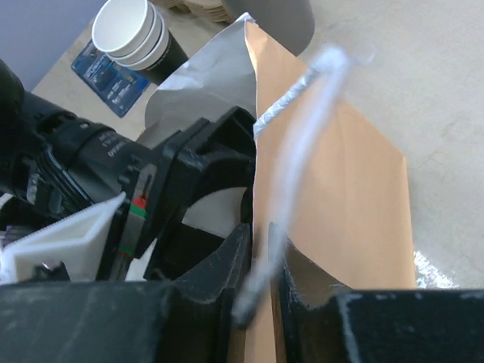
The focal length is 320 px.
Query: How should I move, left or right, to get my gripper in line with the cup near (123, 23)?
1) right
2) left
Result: 2) left
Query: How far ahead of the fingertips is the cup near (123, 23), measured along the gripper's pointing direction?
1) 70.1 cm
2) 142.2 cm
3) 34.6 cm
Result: 3) 34.6 cm
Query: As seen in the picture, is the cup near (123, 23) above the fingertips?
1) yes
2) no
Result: 1) yes
